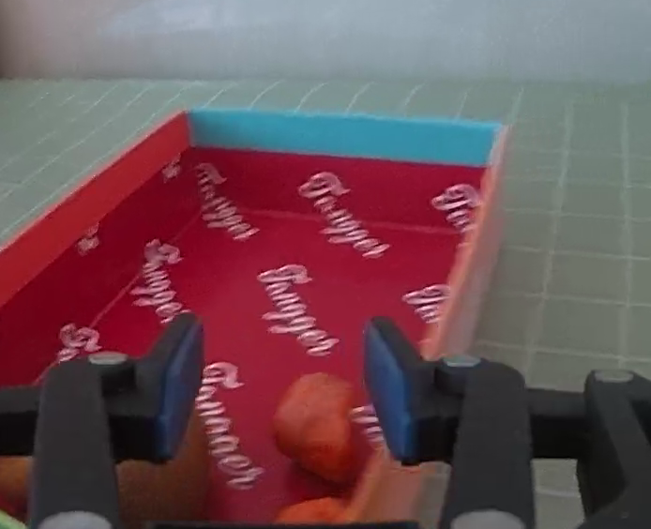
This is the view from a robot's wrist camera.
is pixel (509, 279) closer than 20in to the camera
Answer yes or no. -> yes
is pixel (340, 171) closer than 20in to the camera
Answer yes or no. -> yes
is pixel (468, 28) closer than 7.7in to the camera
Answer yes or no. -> no
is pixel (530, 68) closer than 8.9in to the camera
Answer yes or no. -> no
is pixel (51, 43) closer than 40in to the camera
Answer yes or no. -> yes
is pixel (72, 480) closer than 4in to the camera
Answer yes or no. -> yes
